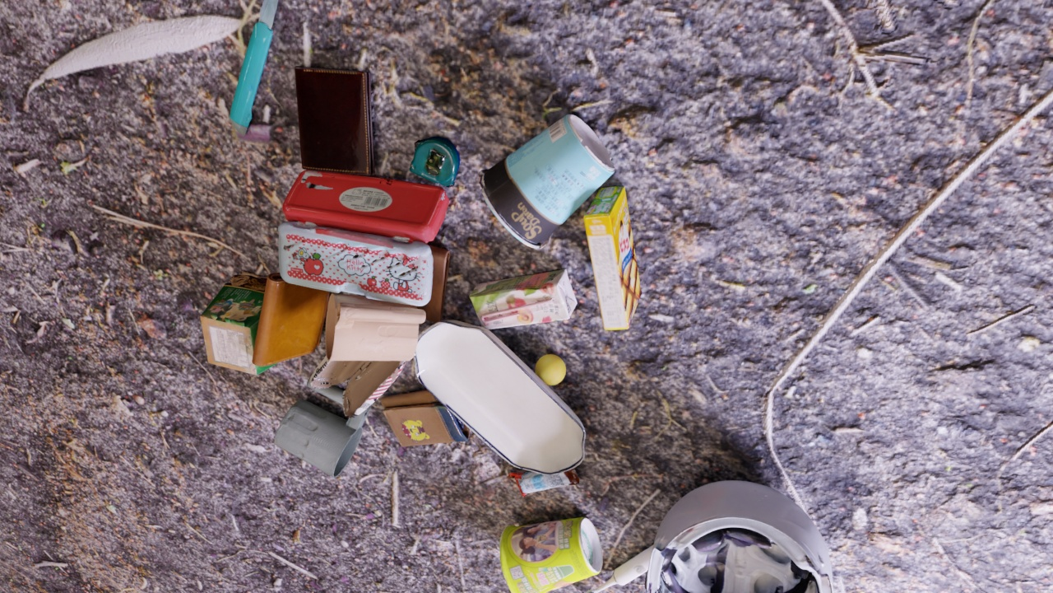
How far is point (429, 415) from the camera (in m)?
1.069
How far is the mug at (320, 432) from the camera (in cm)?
112.7
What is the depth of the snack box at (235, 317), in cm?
104.8
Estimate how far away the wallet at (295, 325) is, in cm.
100.6
